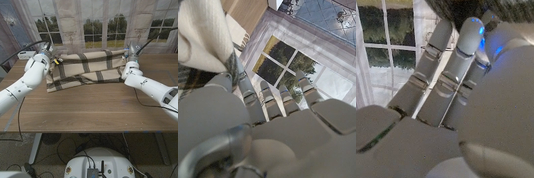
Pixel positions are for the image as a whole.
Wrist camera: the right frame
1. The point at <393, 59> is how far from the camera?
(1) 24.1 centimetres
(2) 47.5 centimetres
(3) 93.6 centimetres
(2) 47.5 centimetres
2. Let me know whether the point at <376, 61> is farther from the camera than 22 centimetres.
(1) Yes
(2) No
(1) Yes
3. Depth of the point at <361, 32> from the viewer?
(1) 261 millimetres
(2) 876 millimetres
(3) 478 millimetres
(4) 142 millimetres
(3) 478 millimetres
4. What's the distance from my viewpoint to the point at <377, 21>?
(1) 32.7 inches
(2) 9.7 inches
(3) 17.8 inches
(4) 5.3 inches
(3) 17.8 inches
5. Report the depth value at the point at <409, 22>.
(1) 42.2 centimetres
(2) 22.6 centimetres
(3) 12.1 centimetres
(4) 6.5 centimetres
(1) 42.2 centimetres
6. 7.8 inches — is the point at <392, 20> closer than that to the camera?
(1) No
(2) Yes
(1) No
